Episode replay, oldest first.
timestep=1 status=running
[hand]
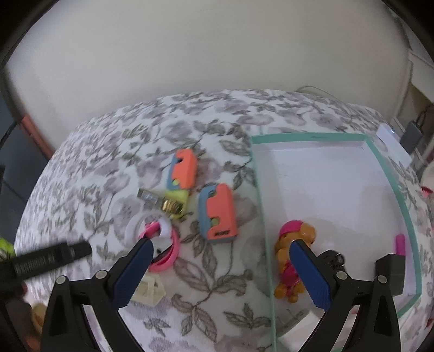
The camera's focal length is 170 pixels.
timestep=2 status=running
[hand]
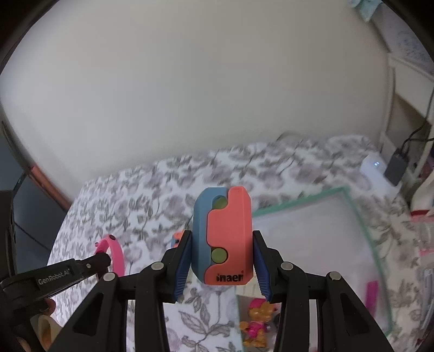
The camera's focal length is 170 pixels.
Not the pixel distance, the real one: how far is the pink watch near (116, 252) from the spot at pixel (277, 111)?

The segment joining the pink watch near (116, 252) and the spot at pixel (277, 111) has a length of 459 mm.

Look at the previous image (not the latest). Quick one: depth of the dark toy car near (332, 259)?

The z-distance from the camera to the dark toy car near (332, 259) is 129 mm.

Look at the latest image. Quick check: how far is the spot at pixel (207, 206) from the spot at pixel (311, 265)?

The spot at pixel (207, 206) and the spot at pixel (311, 265) sit about 214 mm from each other.

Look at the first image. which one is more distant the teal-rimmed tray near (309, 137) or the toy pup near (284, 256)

As for the teal-rimmed tray near (309, 137) and the toy pup near (284, 256), the farther away is the teal-rimmed tray.

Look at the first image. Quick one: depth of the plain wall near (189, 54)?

The distance from the camera to the plain wall near (189, 54) is 344 mm.

